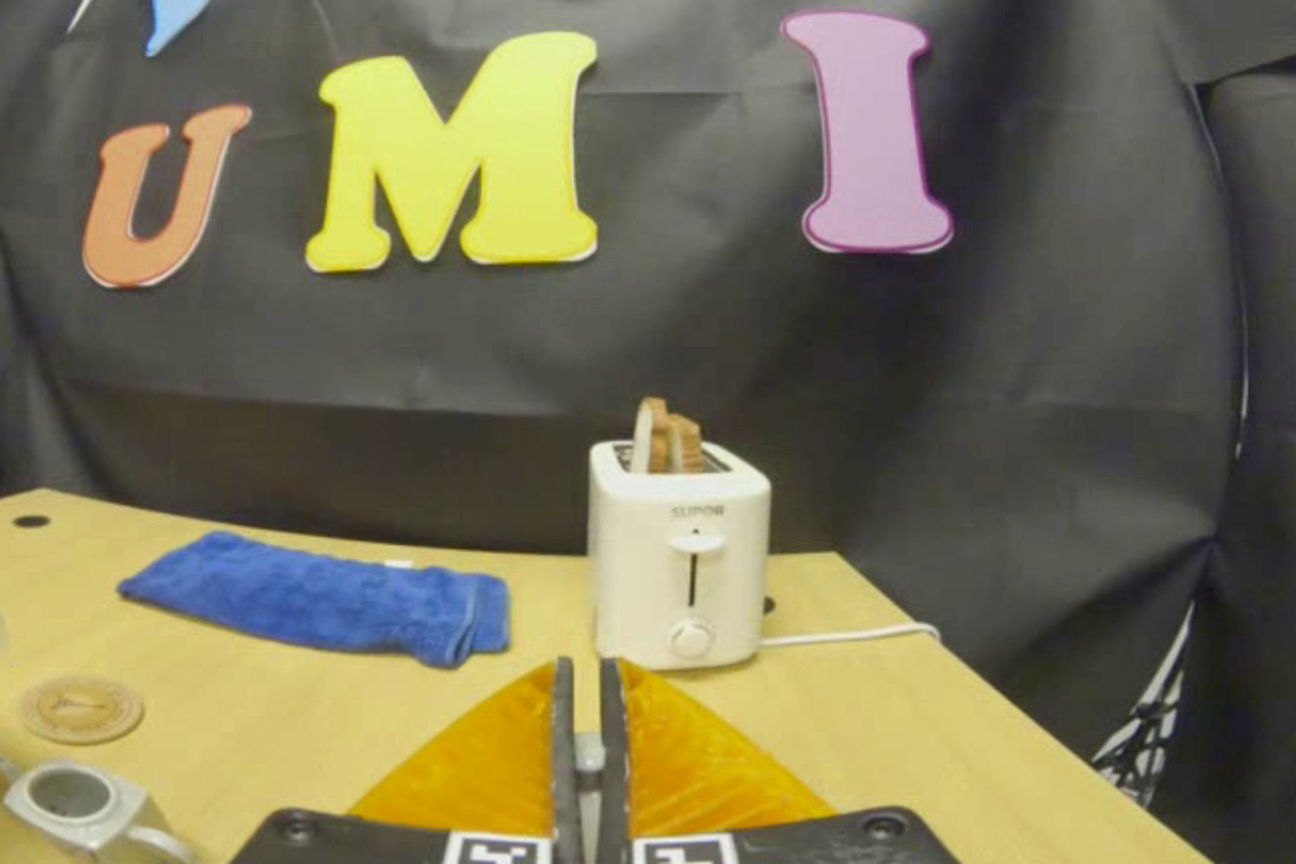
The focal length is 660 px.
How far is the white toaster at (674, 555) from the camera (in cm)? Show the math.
Actual size ≈ 12.5 cm
Endpoints: (589, 554), (764, 558)
Size in the image = √((764 - 589)² + (558 - 554)²) = 175 px
Depth = focal length · actual size / size in the image = 660 · 12.5 / 175 = 47.1 cm
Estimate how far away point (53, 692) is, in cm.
32.4
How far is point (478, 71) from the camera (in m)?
0.651
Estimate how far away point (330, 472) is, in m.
0.756
